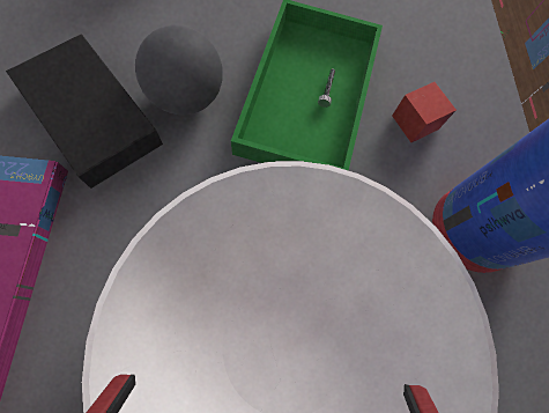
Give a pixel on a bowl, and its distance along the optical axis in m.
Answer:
(291, 308), 0.227 m

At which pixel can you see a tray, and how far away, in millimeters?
[301,85], 282 millimeters

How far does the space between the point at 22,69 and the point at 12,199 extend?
9.1 cm

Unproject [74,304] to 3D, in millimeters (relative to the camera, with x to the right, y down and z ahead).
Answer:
(-120, 59, 225)

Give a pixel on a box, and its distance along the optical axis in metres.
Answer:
(84, 110), 0.244 metres

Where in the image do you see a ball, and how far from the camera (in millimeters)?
(178, 69), 223 millimeters

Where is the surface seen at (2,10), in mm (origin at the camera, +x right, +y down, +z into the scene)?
(-213, -154, 292)

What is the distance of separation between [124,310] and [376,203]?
14.6 cm

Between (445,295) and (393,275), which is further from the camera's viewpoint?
(393,275)

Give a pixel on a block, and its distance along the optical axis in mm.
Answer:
(423, 111), 252 mm

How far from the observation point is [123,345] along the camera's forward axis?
187mm

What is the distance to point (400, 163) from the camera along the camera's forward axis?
26.8 centimetres

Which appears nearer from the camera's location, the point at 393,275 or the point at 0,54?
the point at 393,275

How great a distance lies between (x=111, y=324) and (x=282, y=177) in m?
0.12

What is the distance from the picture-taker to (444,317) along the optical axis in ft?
0.66

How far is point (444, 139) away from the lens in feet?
0.91

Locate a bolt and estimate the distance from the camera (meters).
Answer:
(326, 97), 0.268 meters

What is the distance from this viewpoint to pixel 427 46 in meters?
0.30

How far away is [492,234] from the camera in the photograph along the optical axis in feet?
0.65

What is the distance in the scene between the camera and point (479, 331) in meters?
0.18

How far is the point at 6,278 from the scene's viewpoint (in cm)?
21.3

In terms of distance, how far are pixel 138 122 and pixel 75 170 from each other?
0.160 feet

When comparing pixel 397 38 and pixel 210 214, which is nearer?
pixel 210 214
